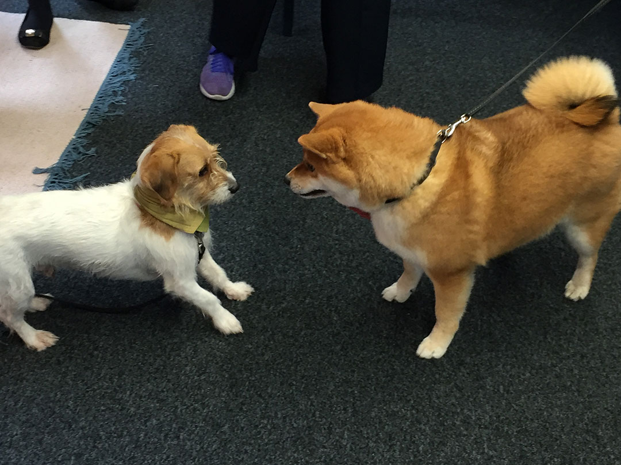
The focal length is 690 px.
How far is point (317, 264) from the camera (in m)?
1.553
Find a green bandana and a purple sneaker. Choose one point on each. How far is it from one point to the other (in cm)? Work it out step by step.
Green bandana: at (170, 213), depth ≈ 128.1 cm
Purple sneaker: at (217, 76), depth ≈ 187.0 cm
Offset in the image plane ≈ 38.8 cm
Depth offset = 187.0 − 128.1 = 58.9 cm
Total distance = √(offset in the image plane² + depth offset²) = √(38.8² + 58.9²) = 70.5 cm
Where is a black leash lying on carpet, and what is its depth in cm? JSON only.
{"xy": [103, 309], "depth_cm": 144.8}
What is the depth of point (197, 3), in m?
2.184
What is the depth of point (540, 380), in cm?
138.6
